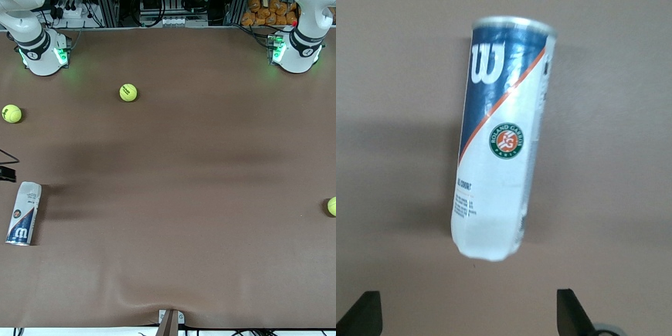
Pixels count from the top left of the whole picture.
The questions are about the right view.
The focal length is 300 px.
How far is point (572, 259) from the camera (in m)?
0.347
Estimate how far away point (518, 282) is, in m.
0.359
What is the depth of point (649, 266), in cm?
34.3
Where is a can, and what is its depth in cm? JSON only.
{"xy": [499, 147], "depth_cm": 25.5}
